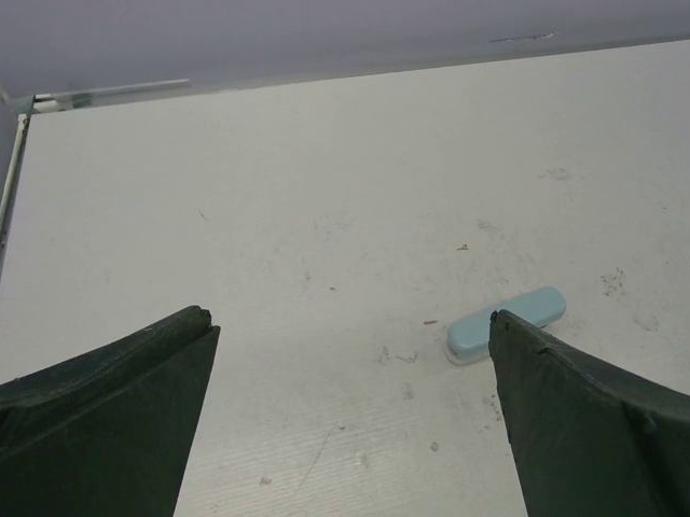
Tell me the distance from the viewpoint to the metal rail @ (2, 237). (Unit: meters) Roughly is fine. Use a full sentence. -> Looking through the camera, the metal rail @ (2, 237) is about 0.50 m away.
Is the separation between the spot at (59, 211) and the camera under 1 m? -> yes
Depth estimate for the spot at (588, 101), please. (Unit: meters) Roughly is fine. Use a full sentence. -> The distance between the lens and the spot at (588, 101) is 0.59 m.
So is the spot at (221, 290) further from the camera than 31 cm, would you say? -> yes
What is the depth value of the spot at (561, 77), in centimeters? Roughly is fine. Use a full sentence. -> The range from the camera to the spot at (561, 77) is 61 cm.
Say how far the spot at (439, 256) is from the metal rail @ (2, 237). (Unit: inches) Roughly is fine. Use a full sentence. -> The distance from the spot at (439, 256) to the metal rail @ (2, 237) is 18 in.
